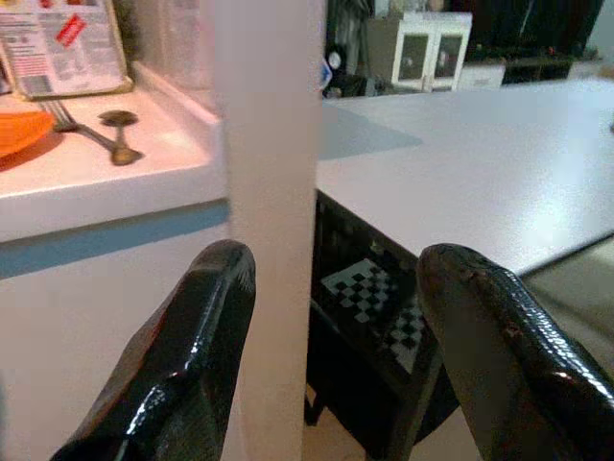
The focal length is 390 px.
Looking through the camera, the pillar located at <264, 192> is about 37 centimeters away.
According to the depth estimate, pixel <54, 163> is 32 centimeters from the camera.
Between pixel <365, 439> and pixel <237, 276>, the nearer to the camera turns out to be pixel <237, 276>.
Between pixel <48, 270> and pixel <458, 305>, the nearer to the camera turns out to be pixel <458, 305>.
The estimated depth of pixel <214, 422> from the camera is 7 centimeters.
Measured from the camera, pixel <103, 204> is 30 centimeters away.
